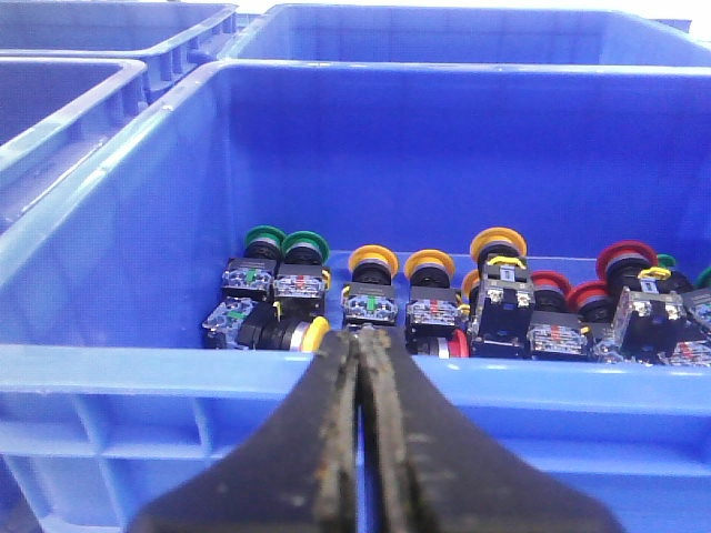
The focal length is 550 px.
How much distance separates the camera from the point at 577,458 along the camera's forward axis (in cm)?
14.7

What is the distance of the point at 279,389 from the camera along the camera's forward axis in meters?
0.128

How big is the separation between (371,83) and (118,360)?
0.989 ft

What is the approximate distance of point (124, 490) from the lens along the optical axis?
6.16 inches

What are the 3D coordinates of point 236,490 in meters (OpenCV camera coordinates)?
(-0.013, 0.027, 0.060)

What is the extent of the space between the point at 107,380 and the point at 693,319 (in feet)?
1.195

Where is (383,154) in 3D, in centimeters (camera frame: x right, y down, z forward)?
(2.1, -6.8, 41.7)

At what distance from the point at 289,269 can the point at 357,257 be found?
0.053 m

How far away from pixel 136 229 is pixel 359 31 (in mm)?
482

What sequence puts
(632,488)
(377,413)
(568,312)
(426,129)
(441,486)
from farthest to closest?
(426,129) > (568,312) > (632,488) > (377,413) > (441,486)

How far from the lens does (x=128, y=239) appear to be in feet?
0.809

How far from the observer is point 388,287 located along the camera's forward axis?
0.381m

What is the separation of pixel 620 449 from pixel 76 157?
0.282m

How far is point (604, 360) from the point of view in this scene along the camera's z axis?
1.101ft

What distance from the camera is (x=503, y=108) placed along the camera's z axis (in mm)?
396

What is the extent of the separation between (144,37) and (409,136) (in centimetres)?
40.9

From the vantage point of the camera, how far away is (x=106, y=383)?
0.129m

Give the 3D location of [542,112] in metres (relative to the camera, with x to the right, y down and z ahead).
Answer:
(0.134, -0.095, 0.396)

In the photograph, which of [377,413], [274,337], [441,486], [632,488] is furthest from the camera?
[274,337]

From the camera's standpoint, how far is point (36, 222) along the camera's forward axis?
190 millimetres

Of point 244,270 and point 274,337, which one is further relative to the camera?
point 244,270

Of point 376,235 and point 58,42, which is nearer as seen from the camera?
point 376,235

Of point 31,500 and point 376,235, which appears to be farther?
point 376,235
